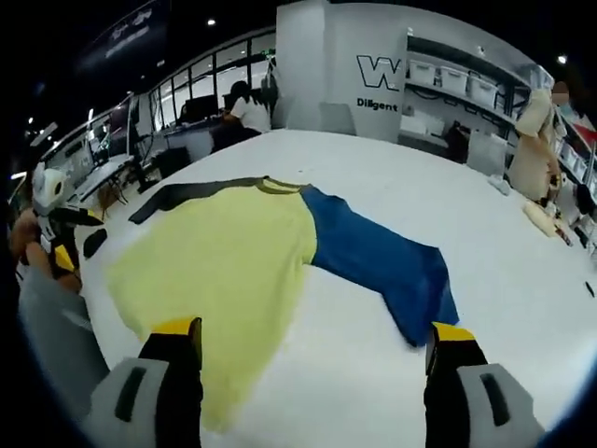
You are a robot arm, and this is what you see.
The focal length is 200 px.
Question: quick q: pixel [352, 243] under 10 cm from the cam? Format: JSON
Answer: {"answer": false}

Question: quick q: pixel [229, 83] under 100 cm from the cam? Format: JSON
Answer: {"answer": false}

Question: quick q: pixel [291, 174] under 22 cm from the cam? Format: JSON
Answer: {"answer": false}

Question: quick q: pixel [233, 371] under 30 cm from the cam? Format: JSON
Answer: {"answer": true}

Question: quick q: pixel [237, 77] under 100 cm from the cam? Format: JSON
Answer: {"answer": false}

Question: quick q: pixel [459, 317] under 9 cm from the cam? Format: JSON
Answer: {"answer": false}

